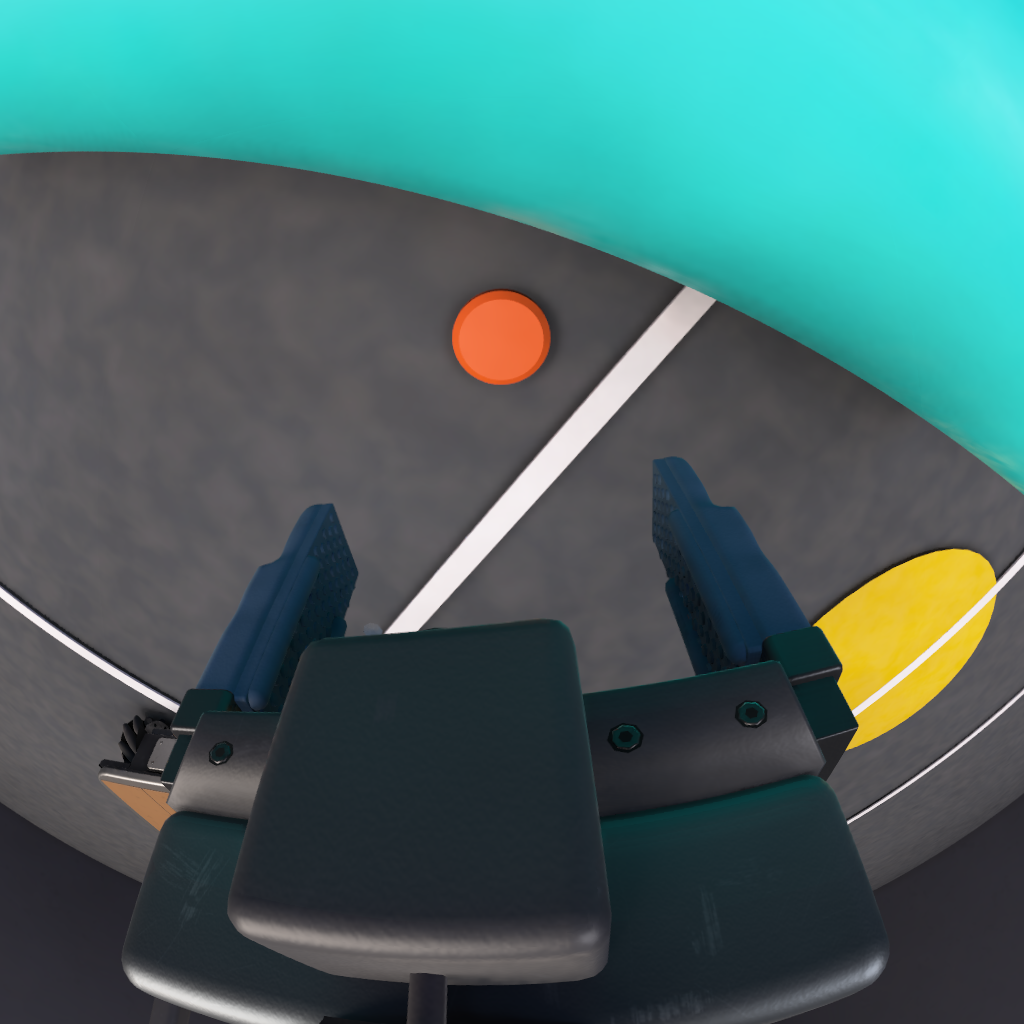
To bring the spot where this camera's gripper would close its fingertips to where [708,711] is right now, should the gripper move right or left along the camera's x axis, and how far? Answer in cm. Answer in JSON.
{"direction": "right", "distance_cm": 3.2}

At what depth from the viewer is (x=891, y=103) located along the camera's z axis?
87 mm

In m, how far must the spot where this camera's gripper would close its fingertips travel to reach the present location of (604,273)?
0.267

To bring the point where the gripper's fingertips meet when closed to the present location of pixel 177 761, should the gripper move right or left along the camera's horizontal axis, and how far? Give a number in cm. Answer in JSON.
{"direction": "left", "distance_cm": 5.8}

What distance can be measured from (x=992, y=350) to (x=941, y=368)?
28 mm

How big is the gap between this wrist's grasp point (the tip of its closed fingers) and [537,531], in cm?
31.0

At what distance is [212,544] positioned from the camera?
1.536 ft

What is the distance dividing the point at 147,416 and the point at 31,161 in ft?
0.922

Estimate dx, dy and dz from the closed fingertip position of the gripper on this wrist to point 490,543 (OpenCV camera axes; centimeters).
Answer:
(-1.4, 2.5, 30.3)

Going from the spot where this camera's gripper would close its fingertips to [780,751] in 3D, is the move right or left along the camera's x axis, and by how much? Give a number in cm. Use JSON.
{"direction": "right", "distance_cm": 4.0}

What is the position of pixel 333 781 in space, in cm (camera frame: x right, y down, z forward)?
(-1.6, 2.4, 4.1)

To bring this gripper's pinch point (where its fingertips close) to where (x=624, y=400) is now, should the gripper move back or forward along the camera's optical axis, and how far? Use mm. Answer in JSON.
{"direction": "forward", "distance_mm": 234}

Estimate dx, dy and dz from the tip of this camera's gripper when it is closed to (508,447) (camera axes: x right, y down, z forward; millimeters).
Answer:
(2, -54, 264)

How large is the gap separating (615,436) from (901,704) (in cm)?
71.5

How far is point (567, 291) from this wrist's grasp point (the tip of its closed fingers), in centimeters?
25.8

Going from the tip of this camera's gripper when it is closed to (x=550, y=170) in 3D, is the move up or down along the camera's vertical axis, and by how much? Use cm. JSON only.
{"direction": "up", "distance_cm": 11.3}

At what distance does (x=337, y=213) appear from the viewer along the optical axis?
1.044 feet

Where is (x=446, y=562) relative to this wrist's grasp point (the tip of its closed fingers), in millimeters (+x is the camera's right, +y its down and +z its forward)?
(-54, 43, 314)

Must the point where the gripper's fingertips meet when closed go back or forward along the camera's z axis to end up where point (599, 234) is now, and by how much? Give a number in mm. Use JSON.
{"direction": "forward", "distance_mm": 27}

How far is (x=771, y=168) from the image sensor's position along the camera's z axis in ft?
0.390
